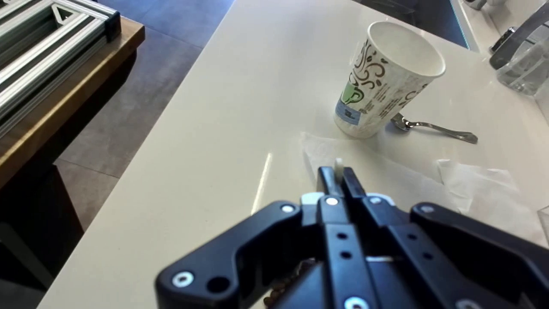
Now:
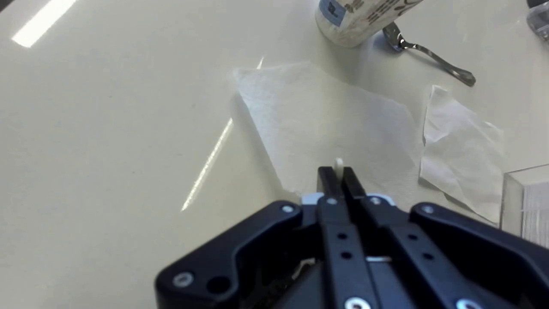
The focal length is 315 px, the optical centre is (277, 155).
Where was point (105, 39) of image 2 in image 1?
[193, 177]
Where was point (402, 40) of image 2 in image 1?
[407, 122]
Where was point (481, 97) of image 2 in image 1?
[487, 150]
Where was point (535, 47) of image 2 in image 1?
[513, 99]
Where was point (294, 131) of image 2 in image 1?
hidden
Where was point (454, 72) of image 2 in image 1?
[457, 135]
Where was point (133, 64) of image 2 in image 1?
[216, 190]
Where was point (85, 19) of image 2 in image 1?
[177, 165]
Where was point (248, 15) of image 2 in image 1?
[287, 133]
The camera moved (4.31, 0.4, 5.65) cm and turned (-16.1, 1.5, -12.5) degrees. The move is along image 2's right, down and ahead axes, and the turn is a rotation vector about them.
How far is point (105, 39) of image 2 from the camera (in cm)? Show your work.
Match in image 1: (193, 177)
Lens distortion: small
Corrected for the turn = (193, 177) rotated by (16.1, -1.5, 12.5) degrees = (189, 67)
Disparity in x = 189 - 105 = 84 px
Pixels from centre = 189 - 277 = -88 px
Depth = (focal length * move right - pixels from centre * move ahead) / disparity = (315 * 4.31 - (-88) * 5.65) / 84 = (1357.65 - (-497.2)) / 84 = 1854.85 / 84 = 22.1 cm
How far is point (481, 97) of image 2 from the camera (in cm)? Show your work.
Match in image 1: (487, 150)
Lens distortion: small
Corrected for the turn = (487, 150) rotated by (16.1, -1.5, 12.5) degrees = (486, 107)
Disparity in y = 107 - 97 = 10 px
Pixels from centre = 107 - 155 = -48 px
Depth = (focal length * move down - pixels from centre * move ahead) / disparity = (315 * 0.4 - (-48) * 5.65) / 10 = (126 - (-271.2)) / 10 = 397.2 / 10 = 39.7 cm
